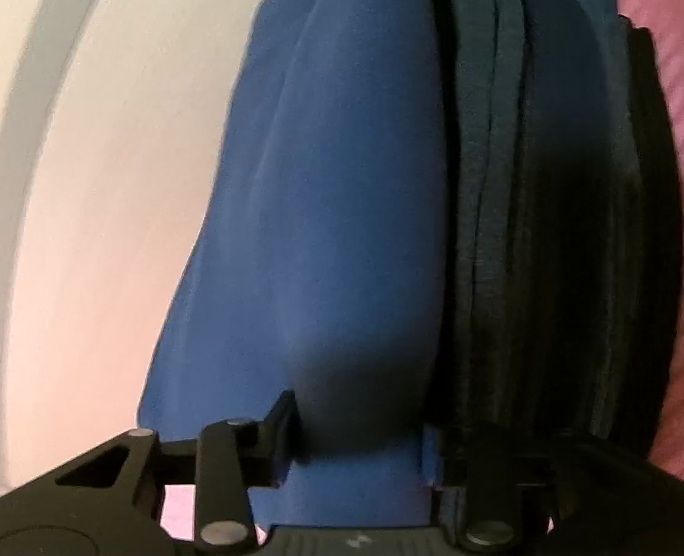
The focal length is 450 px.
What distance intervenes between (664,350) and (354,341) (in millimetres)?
190

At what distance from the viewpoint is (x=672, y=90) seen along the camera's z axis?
0.22 metres

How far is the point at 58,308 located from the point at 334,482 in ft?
1.59

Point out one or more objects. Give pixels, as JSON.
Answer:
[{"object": "folded blue garment", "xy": [342, 198]}]

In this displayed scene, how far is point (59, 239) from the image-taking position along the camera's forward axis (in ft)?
1.34

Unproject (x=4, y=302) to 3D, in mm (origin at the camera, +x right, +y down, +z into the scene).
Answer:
(-407, 22, 436)

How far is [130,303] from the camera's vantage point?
49.3 centimetres

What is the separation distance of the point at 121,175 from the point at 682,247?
44.6 centimetres

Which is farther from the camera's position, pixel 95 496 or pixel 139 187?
pixel 139 187

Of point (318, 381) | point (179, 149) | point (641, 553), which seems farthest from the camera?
point (179, 149)

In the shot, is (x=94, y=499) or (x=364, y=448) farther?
(x=364, y=448)

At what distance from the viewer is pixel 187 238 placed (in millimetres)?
453

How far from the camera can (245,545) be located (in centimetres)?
5.8

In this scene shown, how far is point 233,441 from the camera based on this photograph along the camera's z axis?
93mm

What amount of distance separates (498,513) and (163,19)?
0.38 m

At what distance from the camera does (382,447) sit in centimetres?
12.2

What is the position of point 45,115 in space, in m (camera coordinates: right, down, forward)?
(-0.262, -0.146, 0.320)

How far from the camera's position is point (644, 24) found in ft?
0.80
